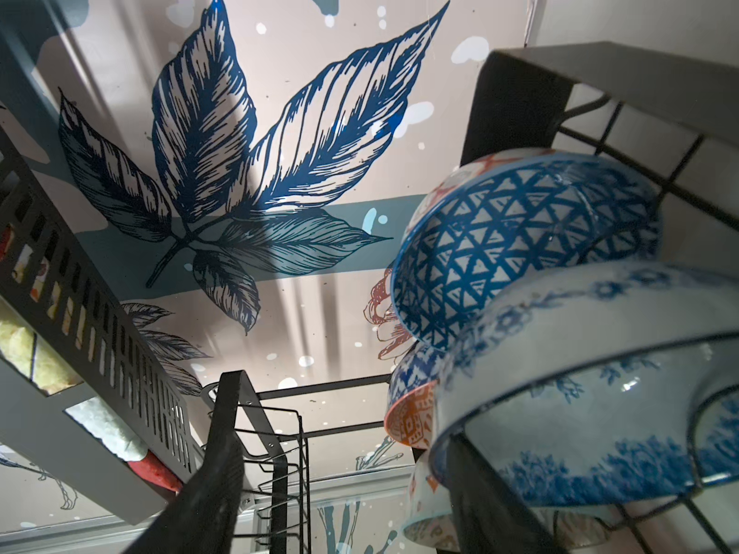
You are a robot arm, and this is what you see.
Is point (114, 224) less than 100 millimetres out from the lens? Return JSON. Answer: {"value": false}
Roughly how far is point (47, 59) from point (441, 117) in the actual scene? (in millimeters) Roughly is fine. Return JSON. Answer: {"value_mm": 308}
Which is more close to camera, point (47, 59) or point (448, 369)? Return JSON. Answer: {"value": "point (448, 369)"}
Quick one: depth of point (441, 117)? (in millimeters) Roughly is fine. Return JSON. Answer: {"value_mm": 279}
how far away is point (253, 155) from the camera in this shot
(in millimeters) Roughly is fine. Return JSON. Answer: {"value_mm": 275}
How far from the camera would you say point (293, 304) is? (in millimeters) Roughly is fine. Return JSON. Answer: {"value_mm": 391}
how far away is point (586, 238) from the camera in this shot
(in millimeters) Roughly is fine. Return JSON. Answer: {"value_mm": 173}
